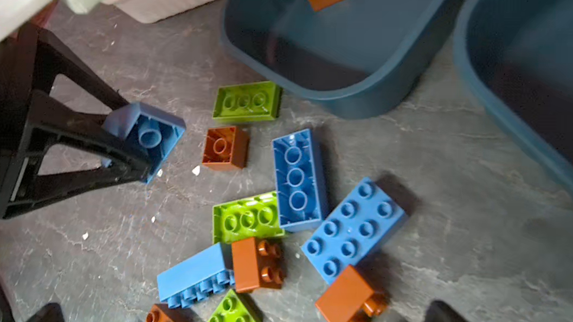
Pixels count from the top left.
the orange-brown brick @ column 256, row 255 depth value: 24.9 centimetres
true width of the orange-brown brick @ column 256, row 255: 3.4 centimetres
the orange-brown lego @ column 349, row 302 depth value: 20.6 centimetres
